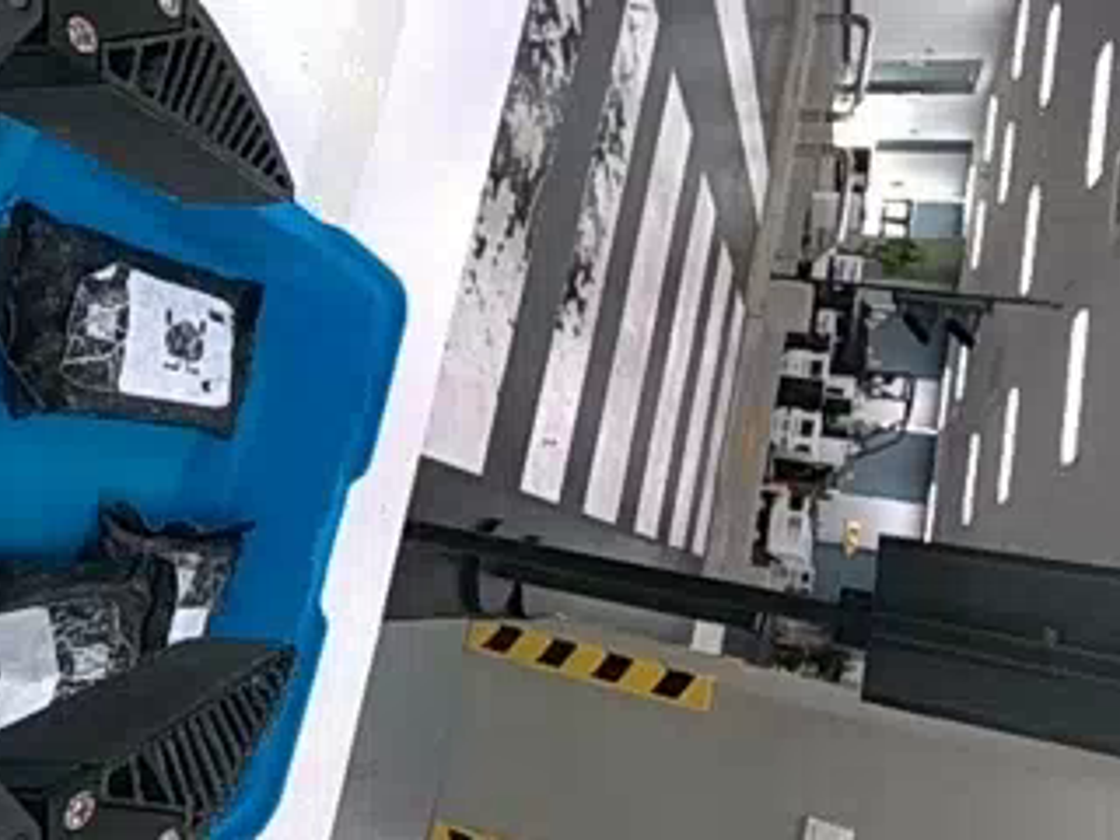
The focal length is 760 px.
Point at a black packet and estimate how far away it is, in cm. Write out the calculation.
Position in the image: (120, 323)
Edges: (100, 413), (126, 248)
Span in the image = sqrt((126 - 100)**2 + (413 - 248)**2) = 167 px
Actual span ~ 7.5 cm
Distance from the camera = focal length * actual span / span in the image = 760 * 7.5 / 167 = 34.1 cm
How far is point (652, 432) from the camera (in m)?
4.234
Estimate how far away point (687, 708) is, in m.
2.204
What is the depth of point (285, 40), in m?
0.448
